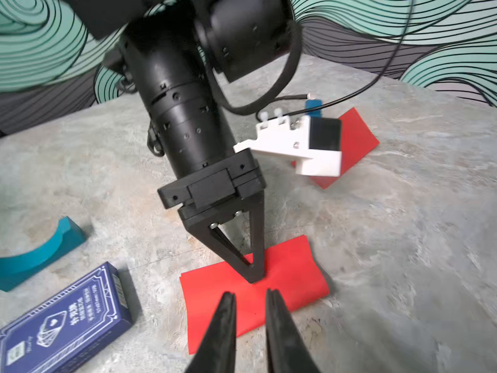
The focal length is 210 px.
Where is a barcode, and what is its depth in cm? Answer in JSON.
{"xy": [117, 280], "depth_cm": 19.7}
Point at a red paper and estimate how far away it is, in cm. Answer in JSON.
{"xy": [294, 275], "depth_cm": 18.9}
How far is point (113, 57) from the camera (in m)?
0.154
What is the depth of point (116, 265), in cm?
22.0
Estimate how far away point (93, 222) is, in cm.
26.3
